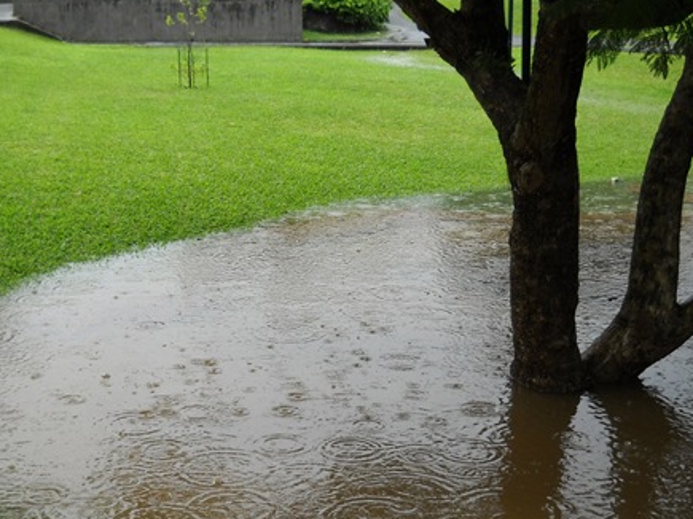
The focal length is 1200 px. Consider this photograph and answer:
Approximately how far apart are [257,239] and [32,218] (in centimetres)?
195

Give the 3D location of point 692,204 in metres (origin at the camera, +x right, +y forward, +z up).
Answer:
(3.49, 12.18, 0.55)

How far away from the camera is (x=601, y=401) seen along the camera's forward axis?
6.62 metres

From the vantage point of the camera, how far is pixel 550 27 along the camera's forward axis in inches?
229

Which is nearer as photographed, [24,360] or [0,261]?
[24,360]

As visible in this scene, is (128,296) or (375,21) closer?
(128,296)

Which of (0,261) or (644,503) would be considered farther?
(0,261)

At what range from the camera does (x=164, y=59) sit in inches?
979

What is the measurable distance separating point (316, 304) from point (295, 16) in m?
23.4

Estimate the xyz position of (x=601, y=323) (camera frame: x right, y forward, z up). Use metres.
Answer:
(1.69, 7.96, -0.43)

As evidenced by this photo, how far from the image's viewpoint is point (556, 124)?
6027mm

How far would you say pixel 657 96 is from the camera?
2135 cm

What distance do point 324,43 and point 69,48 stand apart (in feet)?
21.1

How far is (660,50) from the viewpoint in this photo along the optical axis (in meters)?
6.54

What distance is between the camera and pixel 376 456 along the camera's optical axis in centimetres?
595

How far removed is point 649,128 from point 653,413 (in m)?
11.6

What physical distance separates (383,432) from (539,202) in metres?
1.44

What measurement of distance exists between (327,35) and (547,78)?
1093 inches

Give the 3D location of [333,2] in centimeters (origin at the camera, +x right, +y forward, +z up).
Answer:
(-35, 3319, 707)

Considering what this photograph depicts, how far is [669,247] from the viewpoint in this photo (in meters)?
6.21

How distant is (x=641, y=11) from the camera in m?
4.75

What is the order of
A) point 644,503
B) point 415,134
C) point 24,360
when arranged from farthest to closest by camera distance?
point 415,134 > point 24,360 > point 644,503

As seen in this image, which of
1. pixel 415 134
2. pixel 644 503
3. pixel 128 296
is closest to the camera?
pixel 644 503
